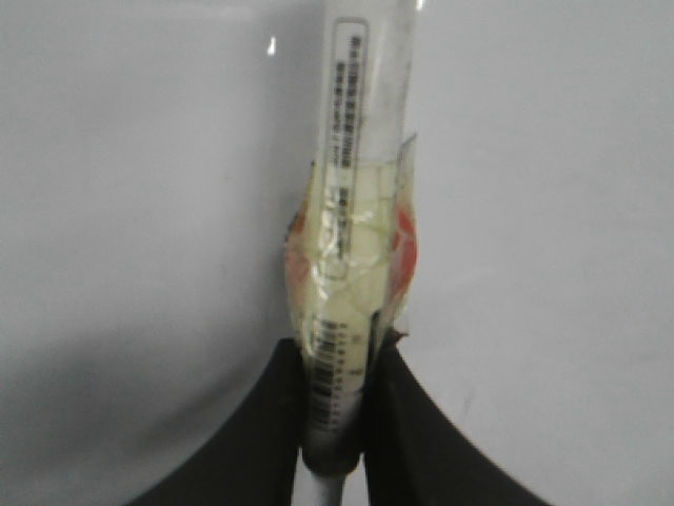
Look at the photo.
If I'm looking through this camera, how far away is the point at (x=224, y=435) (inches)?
3.0in
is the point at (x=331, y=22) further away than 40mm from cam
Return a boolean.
True
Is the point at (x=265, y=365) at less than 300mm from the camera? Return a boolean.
True
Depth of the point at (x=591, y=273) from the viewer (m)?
0.167m
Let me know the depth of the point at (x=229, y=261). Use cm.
13.7cm
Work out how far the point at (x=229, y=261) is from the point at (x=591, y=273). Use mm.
113mm
